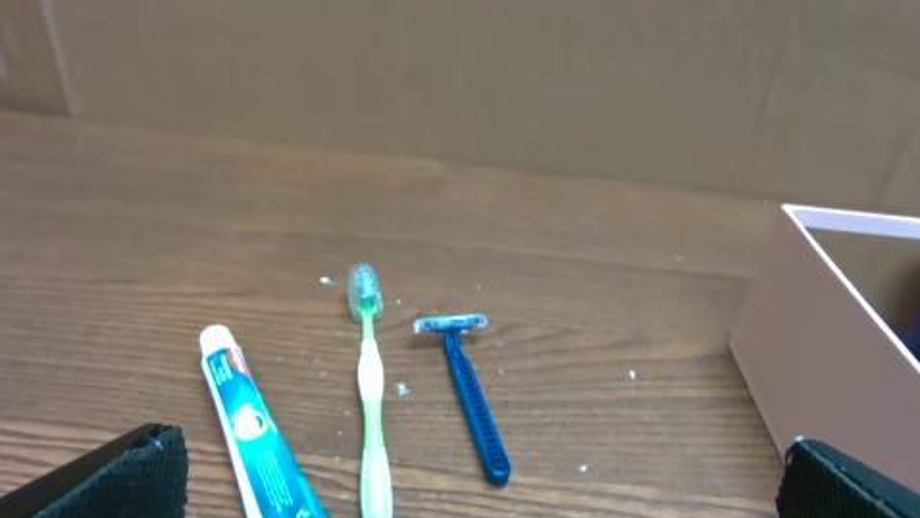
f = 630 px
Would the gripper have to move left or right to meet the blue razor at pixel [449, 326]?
Left
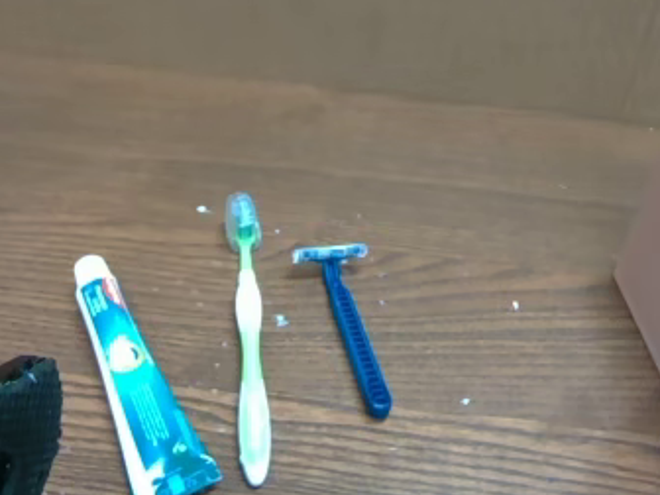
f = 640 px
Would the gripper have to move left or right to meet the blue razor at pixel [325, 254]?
Left
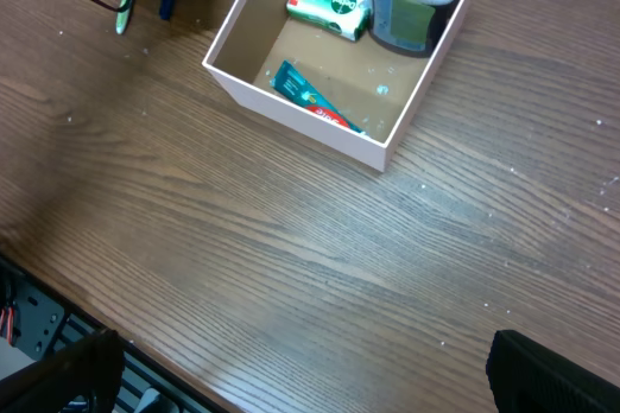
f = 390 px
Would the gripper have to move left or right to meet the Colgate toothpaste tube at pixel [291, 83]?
Left
